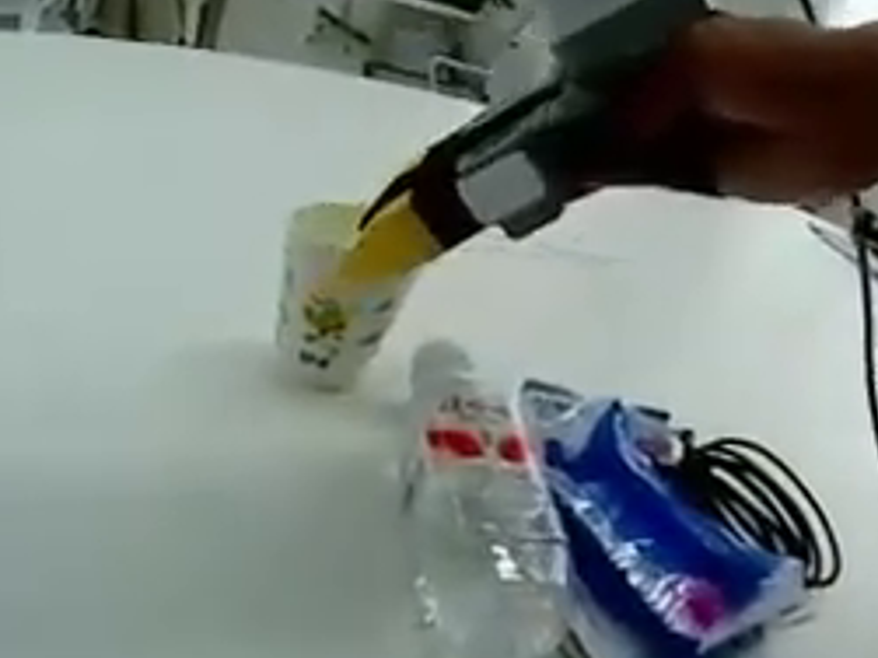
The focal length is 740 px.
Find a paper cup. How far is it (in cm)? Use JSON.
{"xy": [330, 327], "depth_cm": 35.9}
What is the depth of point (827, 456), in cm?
52.5
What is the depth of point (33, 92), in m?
0.644
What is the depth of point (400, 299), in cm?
36.5
